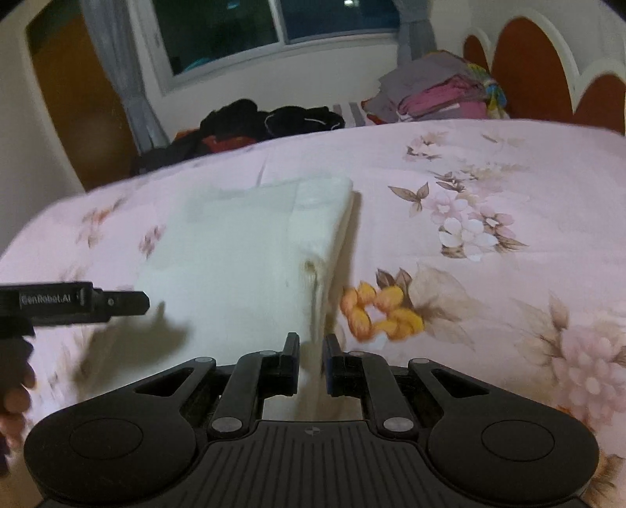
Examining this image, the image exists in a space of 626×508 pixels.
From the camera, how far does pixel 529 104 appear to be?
827 mm

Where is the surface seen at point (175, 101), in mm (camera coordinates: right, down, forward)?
(-921, -1162, 1604)

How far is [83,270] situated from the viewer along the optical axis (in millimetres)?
329

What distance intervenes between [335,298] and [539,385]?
6.59 inches

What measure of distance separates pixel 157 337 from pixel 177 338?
0.069 ft

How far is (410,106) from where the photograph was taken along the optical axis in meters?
1.059

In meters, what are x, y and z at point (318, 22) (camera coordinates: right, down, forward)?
(0.056, -1.535, 1.310)

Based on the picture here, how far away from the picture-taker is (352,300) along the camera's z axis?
0.726 feet

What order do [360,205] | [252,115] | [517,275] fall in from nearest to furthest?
[517,275] < [360,205] < [252,115]

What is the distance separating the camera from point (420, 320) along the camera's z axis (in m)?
0.196

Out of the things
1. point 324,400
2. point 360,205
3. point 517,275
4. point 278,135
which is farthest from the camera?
point 278,135

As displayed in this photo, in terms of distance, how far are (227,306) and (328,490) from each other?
0.167 metres

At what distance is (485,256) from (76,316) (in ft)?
1.065

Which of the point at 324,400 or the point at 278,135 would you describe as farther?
the point at 278,135

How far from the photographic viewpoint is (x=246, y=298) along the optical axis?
194 mm

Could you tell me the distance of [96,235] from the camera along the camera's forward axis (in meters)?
0.392

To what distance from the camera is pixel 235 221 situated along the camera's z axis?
247 millimetres

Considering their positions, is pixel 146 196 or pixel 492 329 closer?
pixel 492 329

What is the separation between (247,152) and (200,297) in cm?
35.1

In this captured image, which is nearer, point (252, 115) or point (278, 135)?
point (278, 135)

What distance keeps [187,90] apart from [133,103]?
39.8cm

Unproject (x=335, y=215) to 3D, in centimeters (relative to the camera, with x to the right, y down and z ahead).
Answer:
(2.1, -4.2, 22.1)

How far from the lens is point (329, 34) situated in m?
1.369
